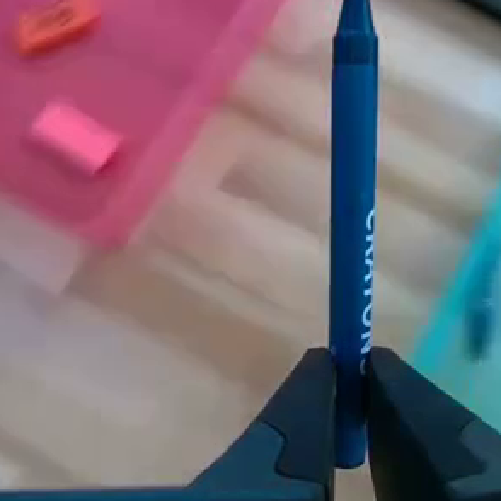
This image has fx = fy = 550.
Would a depth camera at this viewpoint give the pink eraser at [65, 130] a lesser depth reading than the blue crayon?
A) no B) yes
A)
Which way, right or left in the camera's view, would the orange eraser at [50, 24] move if kicked on the side turned away from the blue crayon?
A) left B) right
B)
Which of the orange eraser at [50, 24] or the blue crayon could the wrist camera touch with a longer straight move?
A) the orange eraser B) the blue crayon
A)
Someone named the side of the pink eraser at [65, 130] that the blue crayon is on and got it right. Which side did they name, right or left?
A) right B) left
A)
Which way must the camera pan, left or right, for the orange eraser at [50, 24] to leave the frame without ever passing the middle?
A) left B) right
B)
